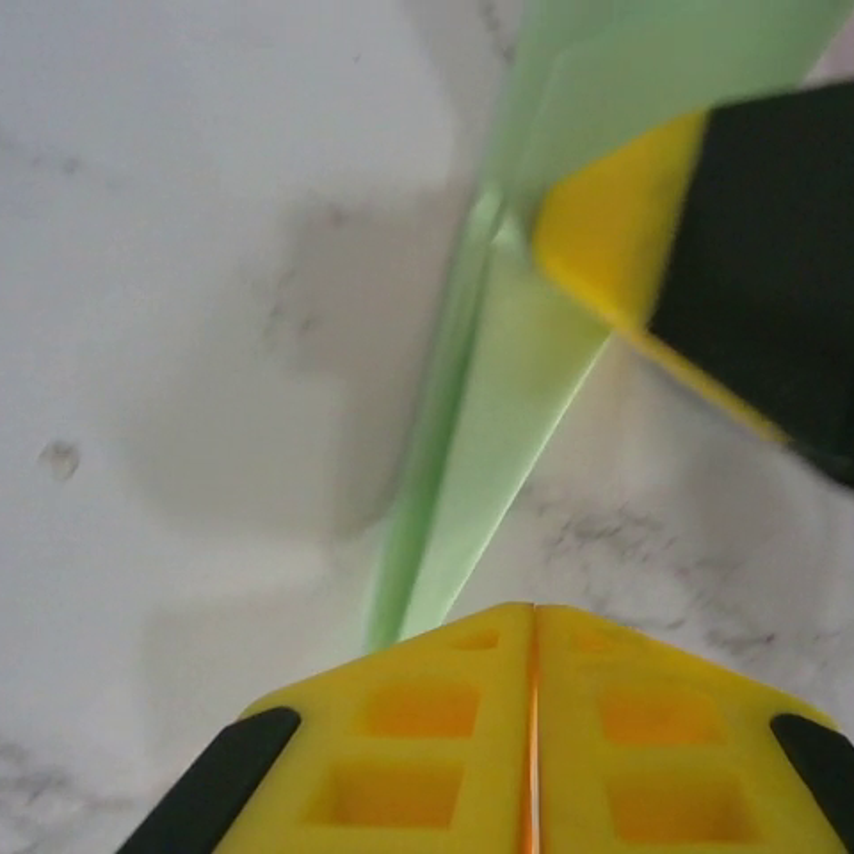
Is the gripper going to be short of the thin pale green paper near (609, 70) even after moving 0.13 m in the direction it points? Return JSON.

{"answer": false}

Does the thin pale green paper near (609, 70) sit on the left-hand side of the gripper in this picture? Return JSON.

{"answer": false}

